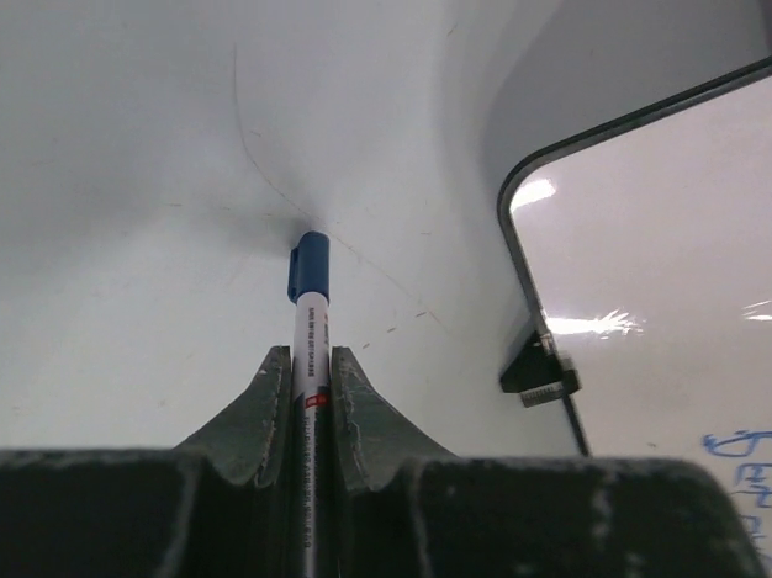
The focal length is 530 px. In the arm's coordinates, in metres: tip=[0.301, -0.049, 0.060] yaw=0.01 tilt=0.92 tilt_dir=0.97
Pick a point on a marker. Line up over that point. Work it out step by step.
Marker: at (318, 551)
Where the gripper would land: (217, 326)
Error right in the picture ~ -0.036 m, ignoring height (the point only appears right of the landing spot because of the viewpoint)
Error up in the picture ~ -0.015 m
Picture right, in the arm's axes = (cos(yaw), sin(yaw)) = (cos(0.01), sin(0.01)) = (1.000, 0.010)
Picture up, in the arm's axes = (-sin(yaw), cos(yaw)) = (-0.010, 1.000)
Move = error right * picture right + error up * picture up = -0.036 * (1.000, 0.010) + (-0.015) * (-0.010, 1.000) = (-0.036, -0.015) m
New position = tip + move = (0.301, -0.049) + (-0.036, -0.015) = (0.265, -0.064) m
Length of the move = sqrt((-0.036)**2 + (-0.015)**2) = 0.039 m
Lined up already (within 0.02 m)? 0.039 >= 0.02, so no
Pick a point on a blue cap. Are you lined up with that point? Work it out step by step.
Blue cap: at (307, 268)
Where the gripper would land: (217, 326)
Error right in the picture ~ 0.022 m
Error up in the picture ~ 0.023 m
Picture right, in the arm's axes = (cos(yaw), sin(yaw)) = (cos(0.01), sin(0.01)) = (1.000, 0.010)
Picture up, in the arm's axes = (-sin(yaw), cos(yaw)) = (-0.010, 1.000)
Move = error right * picture right + error up * picture up = 0.022 * (1.000, 0.010) + 0.023 * (-0.010, 1.000) = (0.022, 0.023) m
New position = tip + move = (0.301, -0.049) + (0.022, 0.023) = (0.323, -0.026) m
Length of the move = sqrt(0.022**2 + 0.023**2) = 0.032 m
Lined up (within 0.02 m)? 0.032 >= 0.02, so no
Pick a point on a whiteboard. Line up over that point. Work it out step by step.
Whiteboard: at (671, 215)
Where the gripper would land: (217, 326)
Error right in the picture ~ 0.189 m
Error up in the picture ~ 0.039 m
Picture right, in the arm's axes = (cos(yaw), sin(yaw)) = (cos(0.01), sin(0.01)) = (1.000, 0.010)
Picture up, in the arm's axes = (-sin(yaw), cos(yaw)) = (-0.010, 1.000)
Move = error right * picture right + error up * picture up = 0.189 * (1.000, 0.010) + 0.039 * (-0.010, 1.000) = (0.189, 0.041) m
New position = tip + move = (0.301, -0.049) + (0.189, 0.041) = (0.490, -0.008) m
Length of the move = sqrt(0.189**2 + 0.041**2) = 0.193 m
Lined up already (within 0.02 m)? 0.193 >= 0.02, so no
